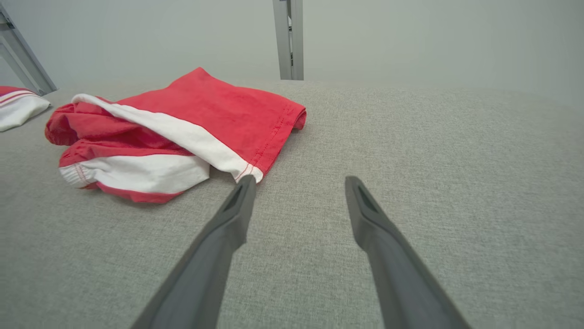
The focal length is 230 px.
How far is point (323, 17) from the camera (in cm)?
59.1
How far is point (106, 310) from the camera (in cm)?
14.4
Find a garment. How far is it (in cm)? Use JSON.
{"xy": [147, 140], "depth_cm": 21.0}
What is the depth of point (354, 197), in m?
0.093
